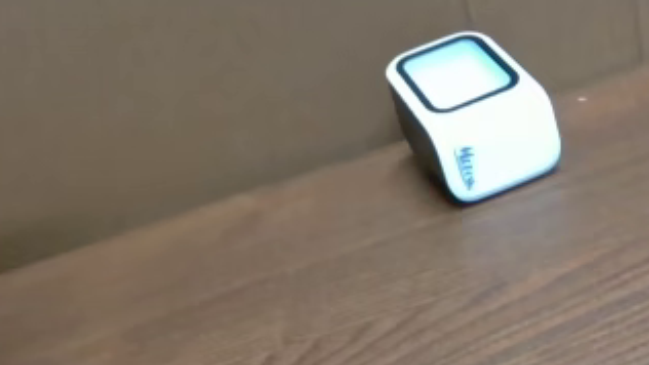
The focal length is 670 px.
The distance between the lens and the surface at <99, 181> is 0.639 m.
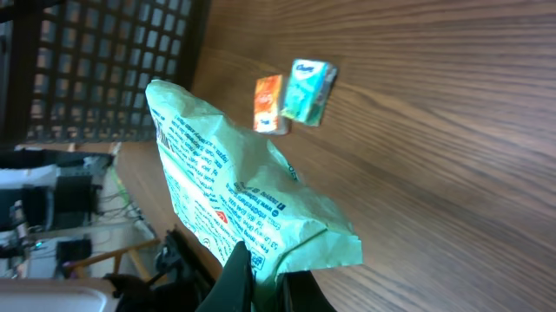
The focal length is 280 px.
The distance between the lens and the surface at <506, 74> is 0.228 m.
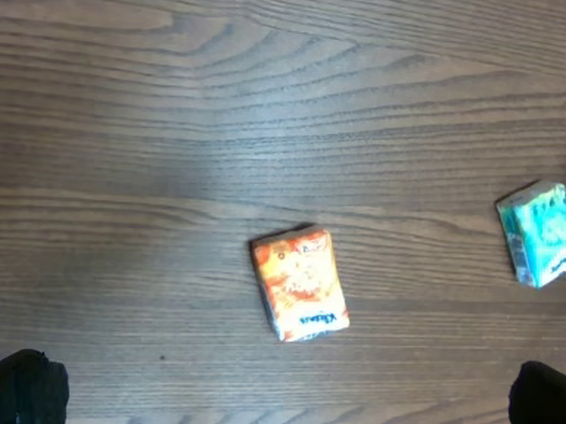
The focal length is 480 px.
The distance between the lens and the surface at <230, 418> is 0.365 m.
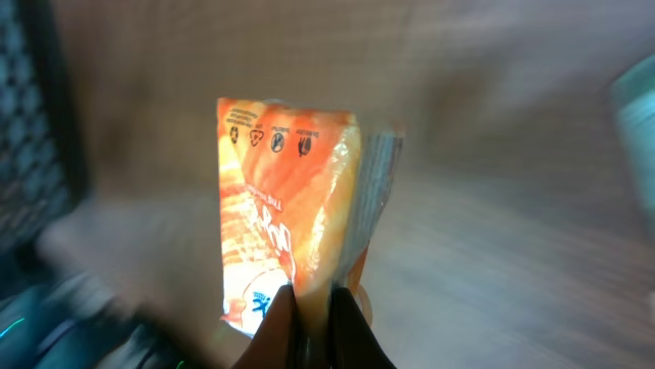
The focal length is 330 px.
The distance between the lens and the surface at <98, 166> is 0.523 m.
